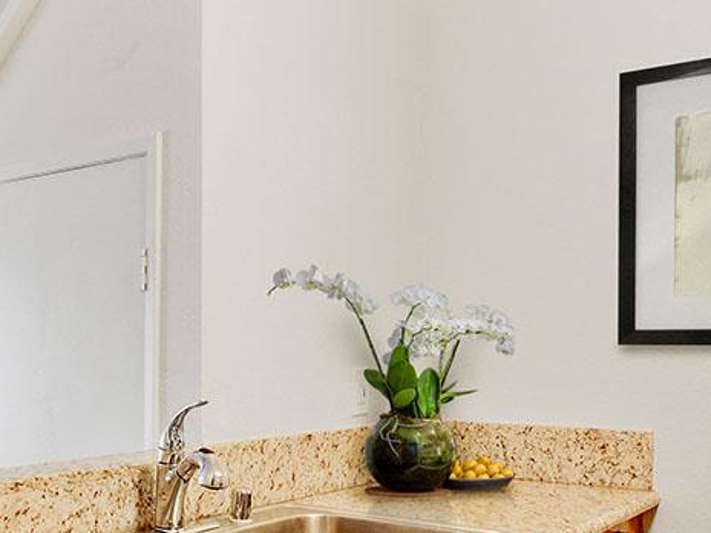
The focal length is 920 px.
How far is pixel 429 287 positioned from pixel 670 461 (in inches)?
31.4

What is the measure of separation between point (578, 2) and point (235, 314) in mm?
1263

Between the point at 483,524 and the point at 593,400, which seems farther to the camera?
the point at 593,400

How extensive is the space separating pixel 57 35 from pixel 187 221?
2.27ft

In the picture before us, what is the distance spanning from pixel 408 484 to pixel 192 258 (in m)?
0.79

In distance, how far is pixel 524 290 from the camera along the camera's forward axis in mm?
2546

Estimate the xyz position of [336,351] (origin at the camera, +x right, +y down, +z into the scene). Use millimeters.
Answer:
(-55, 222, 2344)

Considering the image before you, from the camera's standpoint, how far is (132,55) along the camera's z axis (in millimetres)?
2100

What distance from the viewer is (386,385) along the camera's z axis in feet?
7.68

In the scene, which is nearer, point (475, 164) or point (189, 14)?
point (189, 14)

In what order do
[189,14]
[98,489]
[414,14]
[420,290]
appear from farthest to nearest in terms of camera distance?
[414,14] → [420,290] → [189,14] → [98,489]

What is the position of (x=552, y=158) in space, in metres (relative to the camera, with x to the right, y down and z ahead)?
(0.51, -0.28, 2.54)

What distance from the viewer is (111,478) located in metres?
1.64

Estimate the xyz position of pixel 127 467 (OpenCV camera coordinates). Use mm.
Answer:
(-437, 386, 1685)

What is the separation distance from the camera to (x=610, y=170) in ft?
8.07

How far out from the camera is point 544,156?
2551mm

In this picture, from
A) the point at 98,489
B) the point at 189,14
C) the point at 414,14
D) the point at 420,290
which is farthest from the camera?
the point at 414,14

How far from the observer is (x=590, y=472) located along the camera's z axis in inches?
94.2

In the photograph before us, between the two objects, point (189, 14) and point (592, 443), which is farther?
point (592, 443)

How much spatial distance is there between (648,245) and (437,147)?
67cm

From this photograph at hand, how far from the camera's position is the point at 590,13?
8.27 ft

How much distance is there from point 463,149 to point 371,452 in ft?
3.02

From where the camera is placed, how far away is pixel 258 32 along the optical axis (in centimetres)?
213
